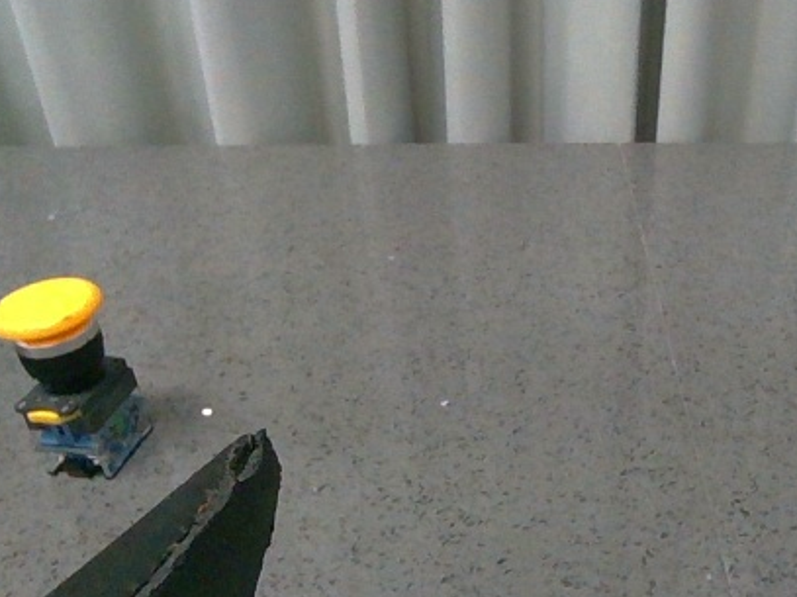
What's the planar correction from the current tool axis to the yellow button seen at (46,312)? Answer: 18.1 centimetres left and 8.7 centimetres down
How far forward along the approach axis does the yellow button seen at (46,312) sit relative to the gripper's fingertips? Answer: 16.9 centimetres
